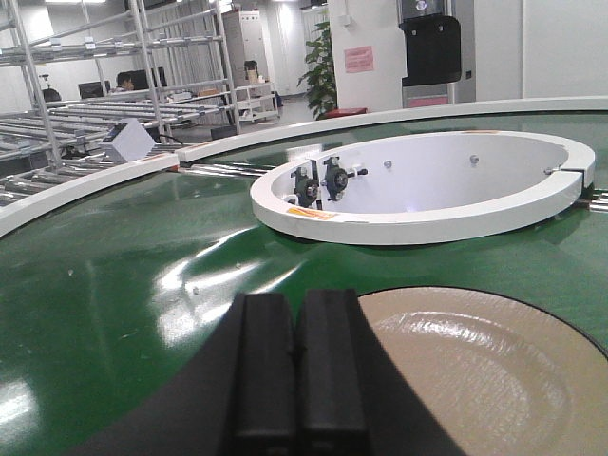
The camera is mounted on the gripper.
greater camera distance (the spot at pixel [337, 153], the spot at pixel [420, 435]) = spot at pixel [337, 153]
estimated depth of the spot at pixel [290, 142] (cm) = 145
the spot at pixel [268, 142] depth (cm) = 149
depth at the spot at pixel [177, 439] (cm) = 7
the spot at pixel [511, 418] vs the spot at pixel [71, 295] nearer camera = spot at pixel [511, 418]
